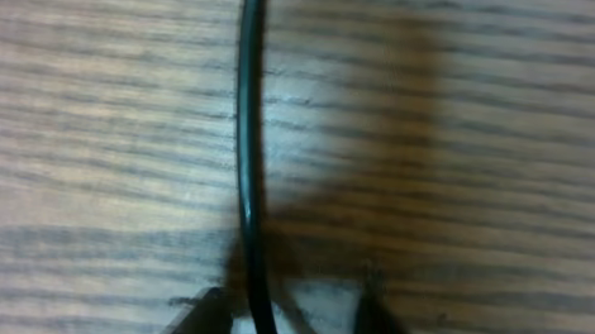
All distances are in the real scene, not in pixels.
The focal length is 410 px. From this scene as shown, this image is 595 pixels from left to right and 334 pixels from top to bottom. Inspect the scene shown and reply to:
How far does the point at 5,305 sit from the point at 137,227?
1.87 inches

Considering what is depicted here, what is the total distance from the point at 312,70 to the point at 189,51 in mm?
27

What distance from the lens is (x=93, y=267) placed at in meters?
0.105

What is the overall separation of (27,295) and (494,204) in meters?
0.120

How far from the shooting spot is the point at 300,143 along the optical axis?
0.091 meters

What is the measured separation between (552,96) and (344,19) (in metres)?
0.045

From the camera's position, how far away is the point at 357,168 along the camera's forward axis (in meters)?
0.091

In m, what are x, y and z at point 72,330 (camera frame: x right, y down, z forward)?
(-0.060, 0.044, 0.110)

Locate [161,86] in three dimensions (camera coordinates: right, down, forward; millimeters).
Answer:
(-31, -18, 92)

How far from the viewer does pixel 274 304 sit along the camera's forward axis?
0.330ft

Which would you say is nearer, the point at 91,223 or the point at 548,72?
the point at 548,72

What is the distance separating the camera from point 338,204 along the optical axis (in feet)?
0.305

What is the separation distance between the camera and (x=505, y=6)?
7.9cm

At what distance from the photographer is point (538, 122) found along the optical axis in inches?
3.29

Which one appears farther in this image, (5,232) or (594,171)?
(5,232)

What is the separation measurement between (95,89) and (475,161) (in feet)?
0.283

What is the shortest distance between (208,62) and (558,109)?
0.074 m

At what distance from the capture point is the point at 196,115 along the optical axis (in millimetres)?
92

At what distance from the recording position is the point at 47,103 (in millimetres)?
96

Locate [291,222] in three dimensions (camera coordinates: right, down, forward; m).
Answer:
(-0.001, 0.013, 0.095)
